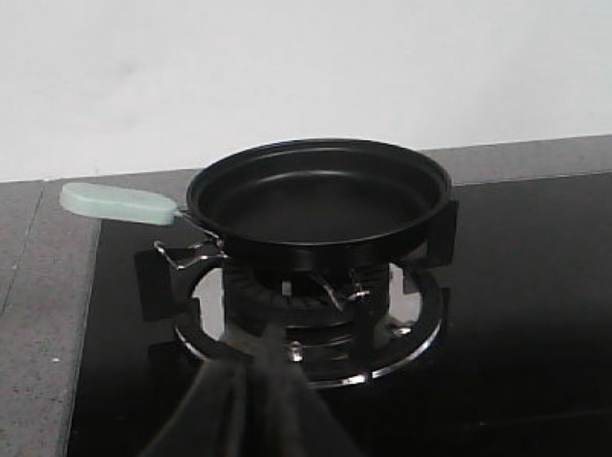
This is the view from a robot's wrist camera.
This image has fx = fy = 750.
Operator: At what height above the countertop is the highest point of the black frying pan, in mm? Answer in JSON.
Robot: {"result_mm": 119}
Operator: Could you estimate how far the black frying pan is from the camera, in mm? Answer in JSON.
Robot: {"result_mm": 518}
